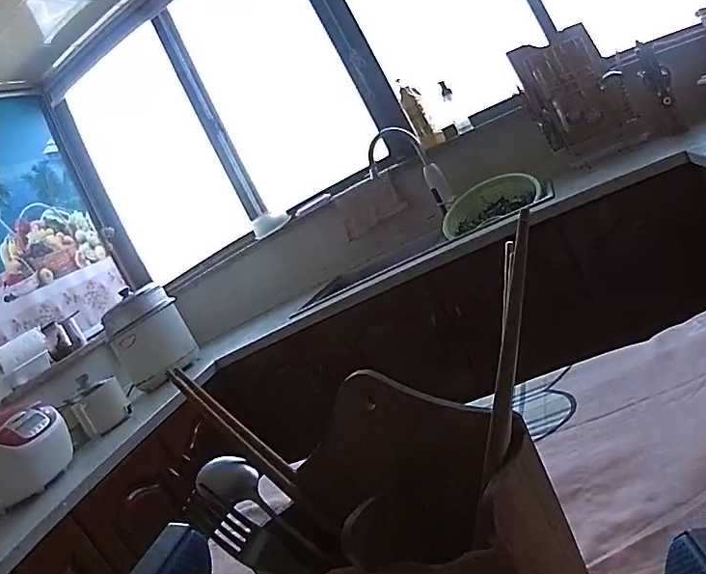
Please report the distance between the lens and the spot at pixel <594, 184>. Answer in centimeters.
136.9 centimeters from the camera.
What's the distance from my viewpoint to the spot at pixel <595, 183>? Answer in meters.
That's 1.369 meters.
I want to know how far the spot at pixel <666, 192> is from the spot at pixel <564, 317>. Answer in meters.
Close to 0.418 meters.
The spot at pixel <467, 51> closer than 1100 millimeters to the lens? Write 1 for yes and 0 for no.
0
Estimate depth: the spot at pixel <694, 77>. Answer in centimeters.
Roughly 156.5 centimeters from the viewpoint.
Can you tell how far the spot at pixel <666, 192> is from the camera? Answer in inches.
The spot at pixel <666, 192> sits about 50.9 inches away.
